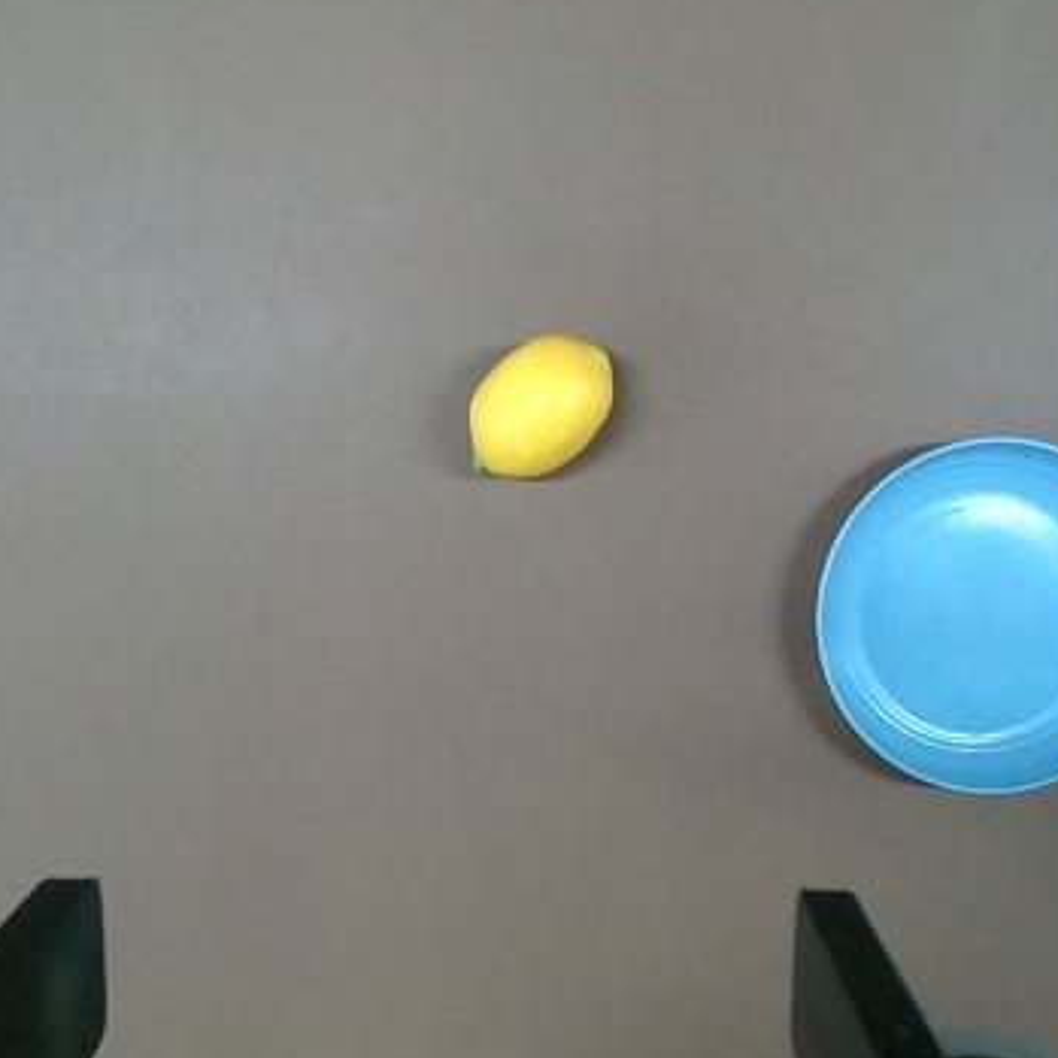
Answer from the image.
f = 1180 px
Suppose a robot must pull the blue plate near <995, 589>, not push it, so it ends up further off-centre in the image. Which side of the blue plate near <995, 589> should the gripper hold, right or left? Format: JSON Answer: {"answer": "right"}
Would the blue plate near <995, 589> slide through a gap that the lemon only barely fits through? Format: JSON Answer: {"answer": "no"}
If the camera pans steadily, which direction, left or right, keeps the blue plate near <995, 589> in view the longest? Format: JSON Answer: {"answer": "right"}
